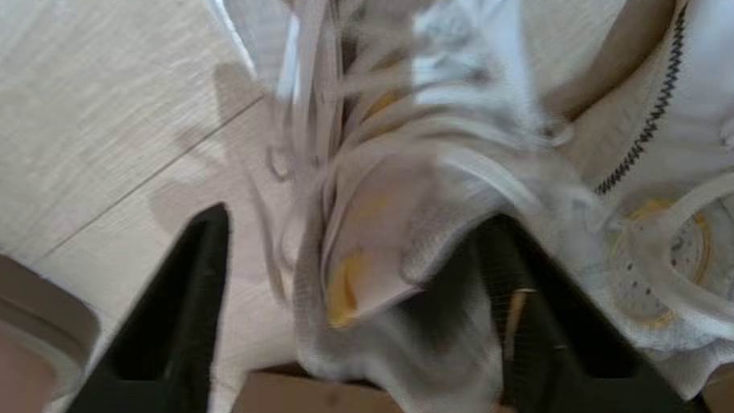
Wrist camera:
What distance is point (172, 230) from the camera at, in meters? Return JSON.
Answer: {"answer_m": 0.319}
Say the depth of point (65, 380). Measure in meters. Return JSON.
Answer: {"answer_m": 0.338}
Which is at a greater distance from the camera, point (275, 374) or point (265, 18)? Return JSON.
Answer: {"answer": "point (275, 374)"}
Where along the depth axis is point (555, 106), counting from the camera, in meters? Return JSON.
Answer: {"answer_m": 0.281}
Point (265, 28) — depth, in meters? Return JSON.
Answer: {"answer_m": 0.233}
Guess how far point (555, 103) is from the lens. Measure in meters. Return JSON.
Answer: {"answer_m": 0.280}
